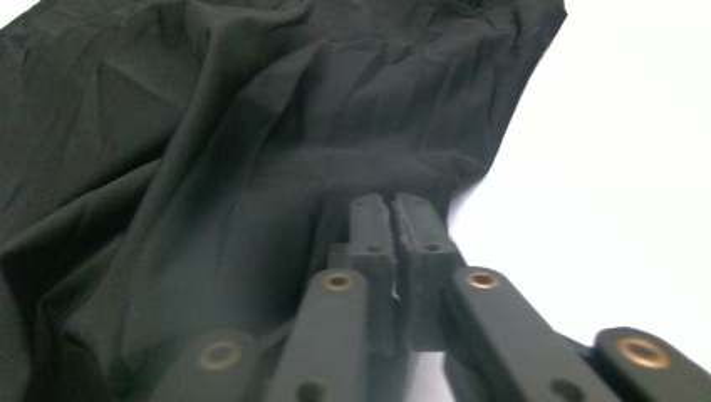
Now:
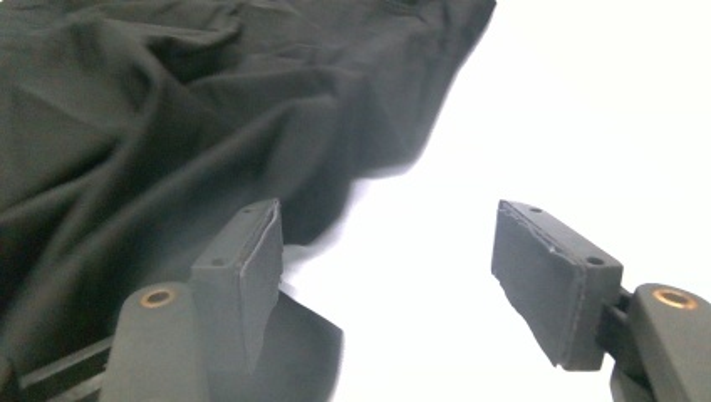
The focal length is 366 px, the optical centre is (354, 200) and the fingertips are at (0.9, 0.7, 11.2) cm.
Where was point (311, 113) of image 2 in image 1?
[387, 106]
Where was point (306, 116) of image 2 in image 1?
[382, 108]
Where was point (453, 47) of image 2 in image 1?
[524, 54]
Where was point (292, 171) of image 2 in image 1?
[375, 166]
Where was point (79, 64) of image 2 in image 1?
[161, 43]
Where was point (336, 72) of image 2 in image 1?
[407, 68]
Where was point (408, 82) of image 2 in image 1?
[477, 85]
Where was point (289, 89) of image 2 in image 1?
[363, 80]
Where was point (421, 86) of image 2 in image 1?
[492, 91]
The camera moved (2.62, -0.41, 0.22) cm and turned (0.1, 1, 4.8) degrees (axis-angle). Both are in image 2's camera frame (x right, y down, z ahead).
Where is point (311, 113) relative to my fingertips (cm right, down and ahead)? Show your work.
Same point in image 1: (387, 106)
Lens distortion: small
Without the rotation = (387, 106) rotated by (-0.1, -1, -4.8) degrees = (373, 105)
Parallax in x = 373 - 311 = 62 px
Pixels from centre = 373 - 354 = 19 px
Depth = (focal length * move right - pixels from centre * move ahead) / parallax = (366 * 2.62 - 19 * 0.22) / 62 = (958.92 - 4.18) / 62 = 954.74 / 62 = 15.4 cm
Right of the camera = (x - centre x) * depth / focal length = (311 - 354) * 15.4 / 366 = -1.8 cm
Down from the camera = (y - centre y) * depth / focal length = (113 - 200) * 15.4 / 366 = -3.7 cm
Offset = (right, down, depth) - fingertips = (-1.8, -3.7, 15.4) - (0.9, 0.7, 11.2) = (-2.7, -4.4, 4.2) cm
Would closing now pinch that exact spot? no
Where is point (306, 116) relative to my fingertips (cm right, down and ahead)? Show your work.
Same point in image 1: (382, 108)
Lens distortion: small
Without the rotation = (382, 108) rotated by (-0.1, -1, -4.8) degrees = (368, 107)
Parallax in x = 368 - 306 = 62 px
Pixels from centre = 368 - 354 = 14 px
Depth = (focal length * move right - pixels from centre * move ahead) / parallax = (366 * 2.62 - 14 * 0.22) / 62 = (958.92 - 3.08) / 62 = 955.84 / 62 = 15.4 cm
Right of the camera = (x - centre x) * depth / focal length = (306 - 354) * 15.4 / 366 = -2.0 cm
Down from the camera = (y - centre y) * depth / focal length = (116 - 200) * 15.4 / 366 = -3.5 cm
Offset = (right, down, depth) - fingertips = (-2.0, -3.5, 15.4) - (0.9, 0.7, 11.2) = (-2.9, -4.2, 4.2) cm
Would closing now pinch that exact spot? no
